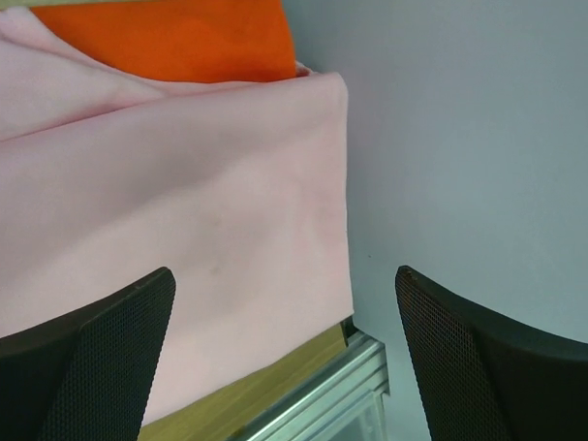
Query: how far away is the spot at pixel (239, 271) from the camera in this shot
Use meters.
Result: 0.254
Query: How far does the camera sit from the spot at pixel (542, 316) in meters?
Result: 0.232
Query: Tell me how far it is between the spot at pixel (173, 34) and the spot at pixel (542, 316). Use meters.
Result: 0.268
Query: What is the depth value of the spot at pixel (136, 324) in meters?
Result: 0.113
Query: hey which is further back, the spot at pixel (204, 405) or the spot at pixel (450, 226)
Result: spot at pixel (204, 405)
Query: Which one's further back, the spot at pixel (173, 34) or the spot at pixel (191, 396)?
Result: spot at pixel (191, 396)
